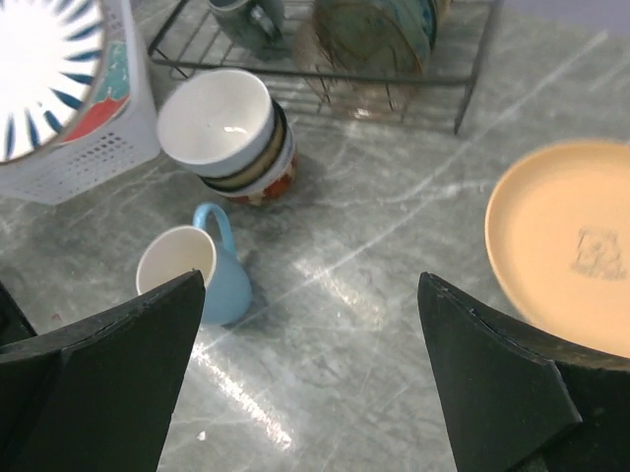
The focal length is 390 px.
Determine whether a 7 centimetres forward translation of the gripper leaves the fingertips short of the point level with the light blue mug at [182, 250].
Yes
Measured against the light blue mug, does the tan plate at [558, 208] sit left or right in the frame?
right
